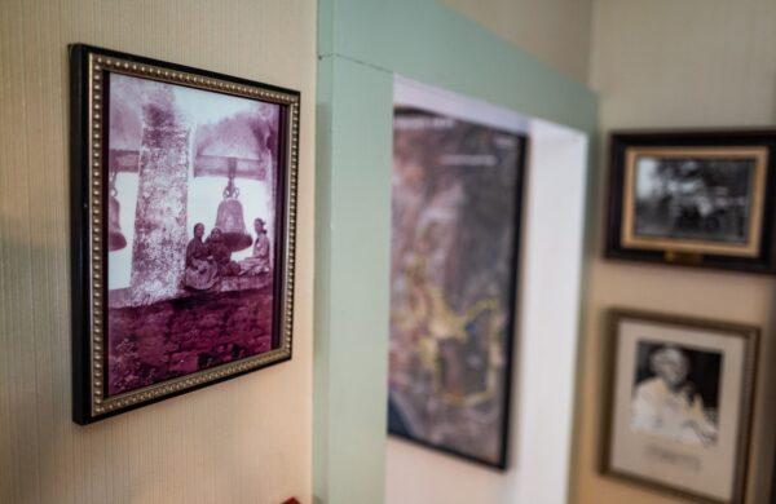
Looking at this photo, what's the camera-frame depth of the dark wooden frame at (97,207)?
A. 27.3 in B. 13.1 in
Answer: A.
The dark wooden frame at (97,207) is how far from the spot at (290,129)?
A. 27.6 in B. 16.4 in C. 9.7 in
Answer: C.
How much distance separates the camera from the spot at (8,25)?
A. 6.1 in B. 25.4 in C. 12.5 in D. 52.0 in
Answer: B.
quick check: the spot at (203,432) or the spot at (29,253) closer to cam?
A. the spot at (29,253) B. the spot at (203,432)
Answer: A.
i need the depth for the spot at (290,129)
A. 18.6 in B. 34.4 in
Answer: B.
